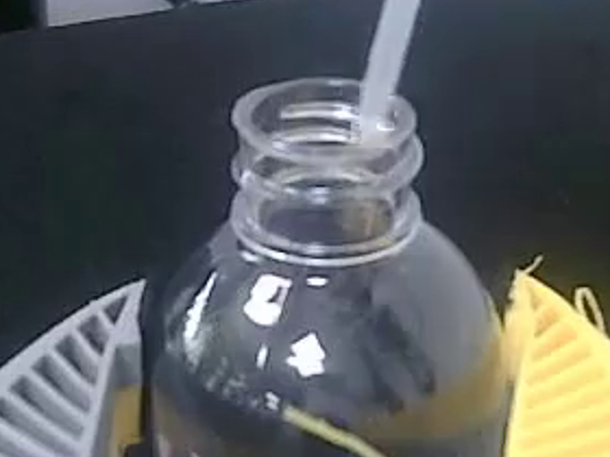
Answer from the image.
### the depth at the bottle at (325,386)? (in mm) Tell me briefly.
I'd say 112 millimeters.

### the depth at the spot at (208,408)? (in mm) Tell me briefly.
I'd say 115 millimeters.

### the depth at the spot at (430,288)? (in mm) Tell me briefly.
I'd say 115 millimeters.

